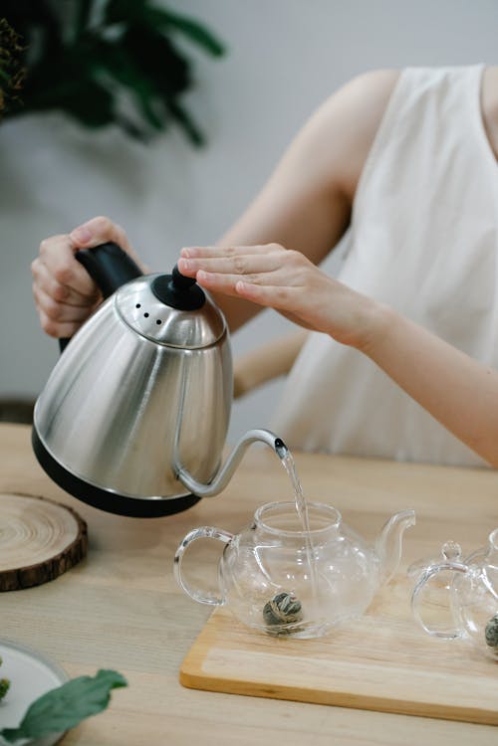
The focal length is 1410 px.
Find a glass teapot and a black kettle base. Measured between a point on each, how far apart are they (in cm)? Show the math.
Glass teapot: at (298, 568), depth ≈ 107.3 cm
Black kettle base: at (103, 494), depth ≈ 114.1 cm
Gap in the image plane ≈ 16.4 cm
Depth gap = 114.1 − 107.3 = 6.8 cm
Straight-line distance = √(gap in the image plane² + depth gap²) = √(16.4² + 6.8²) = 17.8 cm
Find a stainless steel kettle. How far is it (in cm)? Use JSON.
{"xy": [141, 395], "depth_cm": 112.3}
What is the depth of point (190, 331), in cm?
113.0
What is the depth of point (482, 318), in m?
1.599
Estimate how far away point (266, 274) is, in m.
1.218
